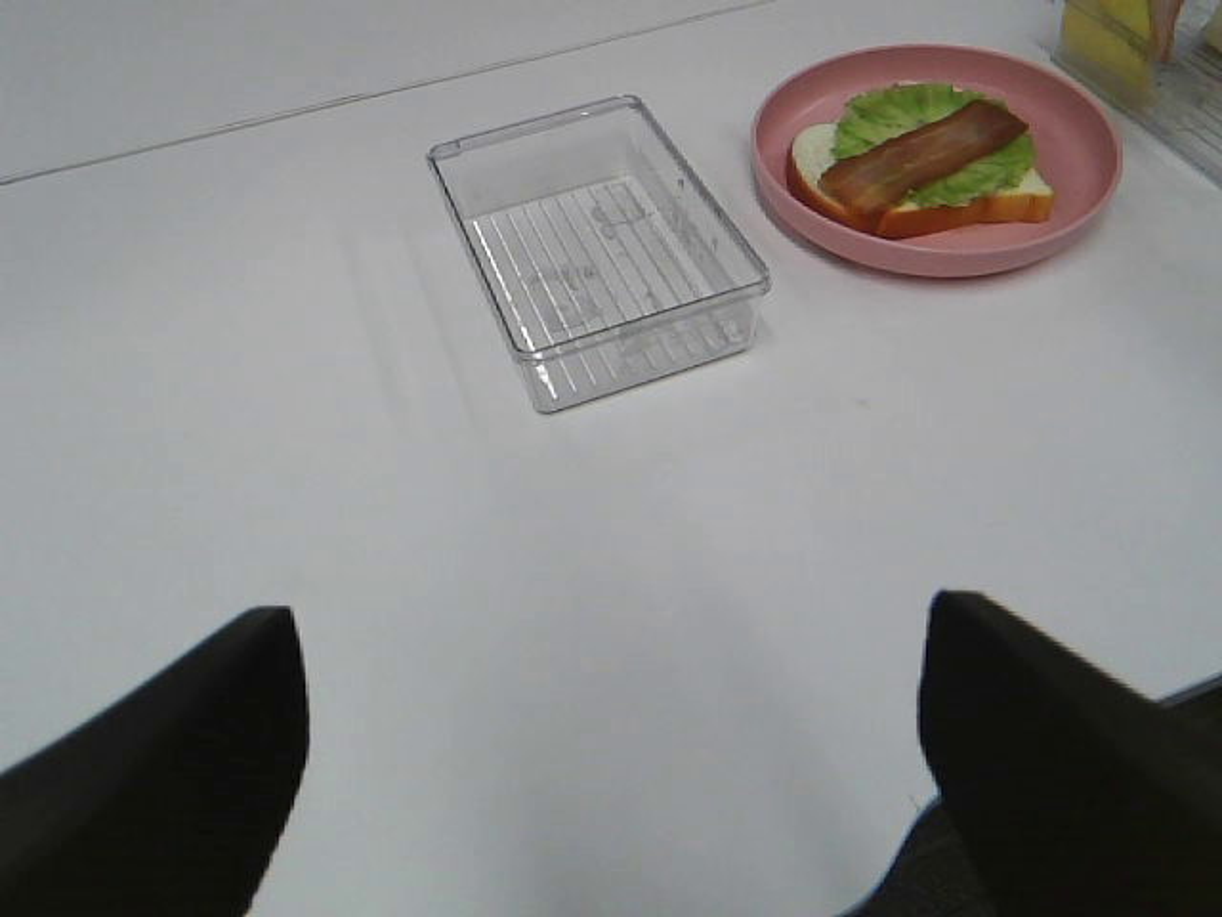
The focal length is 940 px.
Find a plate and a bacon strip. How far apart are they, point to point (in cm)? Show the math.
Plate: at (1075, 138), depth ≈ 56.9 cm
Bacon strip: at (867, 182), depth ≈ 53.4 cm
Offset across the image ≈ 13.7 cm
Depth offset = 56.9 - 53.4 = 3.5 cm
Total distance = √(offset across the image² + depth offset²) = √(13.7² + 3.5²) = 14.1 cm
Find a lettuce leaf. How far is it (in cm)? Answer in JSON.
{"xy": [888, 113], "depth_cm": 57.7}
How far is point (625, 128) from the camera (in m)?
0.577
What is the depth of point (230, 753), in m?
0.098
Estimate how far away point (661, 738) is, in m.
0.364
